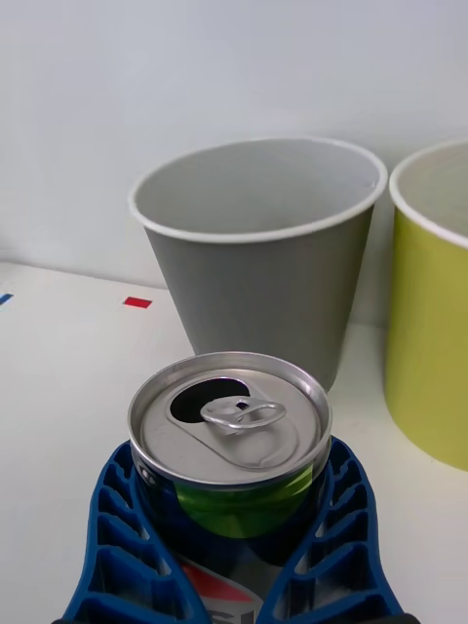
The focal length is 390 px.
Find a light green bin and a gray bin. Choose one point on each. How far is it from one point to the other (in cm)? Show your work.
Light green bin: at (429, 331), depth ≈ 26.7 cm
Gray bin: at (263, 283), depth ≈ 26.6 cm
Gap across the image ≈ 12.1 cm
Depth gap = 26.7 − 26.6 = 0.1 cm
Straight-line distance = √(gap across the image² + depth gap²) = √(12.1² + 0.1²) = 12.1 cm
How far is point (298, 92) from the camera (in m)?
0.361
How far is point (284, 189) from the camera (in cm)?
40.2
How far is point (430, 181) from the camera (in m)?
0.319
